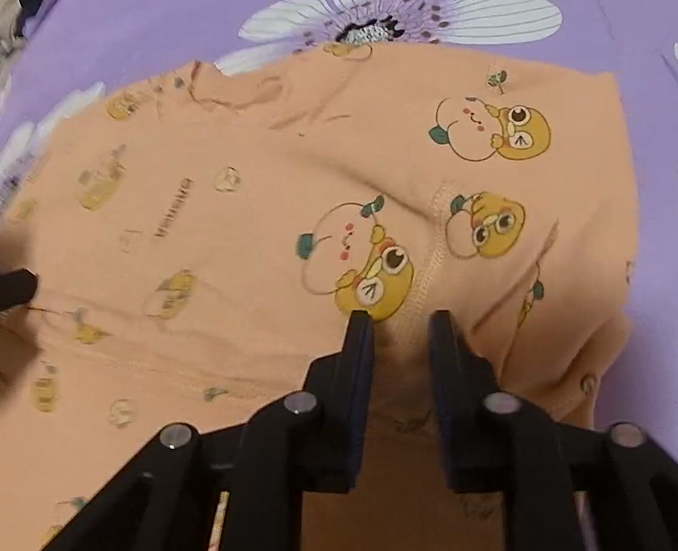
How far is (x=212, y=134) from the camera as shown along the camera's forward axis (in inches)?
7.81

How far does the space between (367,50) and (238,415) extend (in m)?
0.178

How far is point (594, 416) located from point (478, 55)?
0.164 meters

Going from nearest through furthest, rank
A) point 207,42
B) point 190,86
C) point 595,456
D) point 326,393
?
1. point 595,456
2. point 326,393
3. point 190,86
4. point 207,42

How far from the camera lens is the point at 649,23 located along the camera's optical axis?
0.479ft

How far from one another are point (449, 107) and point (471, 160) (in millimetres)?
32

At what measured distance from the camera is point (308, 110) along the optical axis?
0.601 feet

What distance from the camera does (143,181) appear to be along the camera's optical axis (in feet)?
0.628

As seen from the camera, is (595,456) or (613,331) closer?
(595,456)

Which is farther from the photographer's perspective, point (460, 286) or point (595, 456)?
point (460, 286)

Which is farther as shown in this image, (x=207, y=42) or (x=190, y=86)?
(x=207, y=42)

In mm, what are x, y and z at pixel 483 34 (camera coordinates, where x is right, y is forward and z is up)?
(75, 184, 130)

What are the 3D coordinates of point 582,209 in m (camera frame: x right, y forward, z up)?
(0.077, 0.114, 0.020)

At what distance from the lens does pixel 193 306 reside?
5.91 inches

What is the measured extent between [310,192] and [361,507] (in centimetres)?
11.2

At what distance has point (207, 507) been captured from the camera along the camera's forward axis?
0.071m

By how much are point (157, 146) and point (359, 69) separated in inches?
4.66

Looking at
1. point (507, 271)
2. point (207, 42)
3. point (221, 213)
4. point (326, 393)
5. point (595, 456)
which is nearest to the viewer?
point (595, 456)

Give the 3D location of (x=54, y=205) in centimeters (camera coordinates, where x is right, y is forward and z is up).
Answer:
(-18.0, 20.8, 3.5)

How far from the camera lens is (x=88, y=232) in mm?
186

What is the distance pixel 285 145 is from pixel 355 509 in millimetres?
143

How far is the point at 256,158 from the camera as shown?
0.173m

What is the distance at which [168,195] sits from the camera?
0.180 meters
